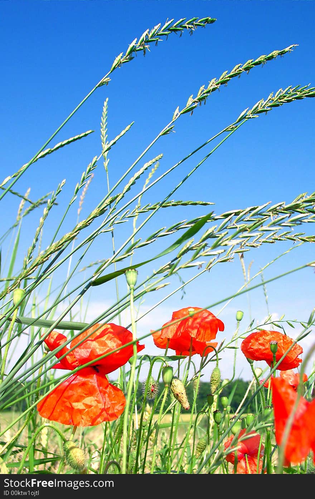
Going by actual dimensions, which is the bigger object here, the green poppy seed pod @ 179,392 or the red poppy petal @ 83,400?
Answer: the red poppy petal
Determine the distance from the green leaf @ 159,255 to the green poppy seed pod @ 179,392. I need it in m.
Answer: 0.098 m
How about the red poppy flower @ 91,379, does it exceed 0.052 m across?
Answer: yes
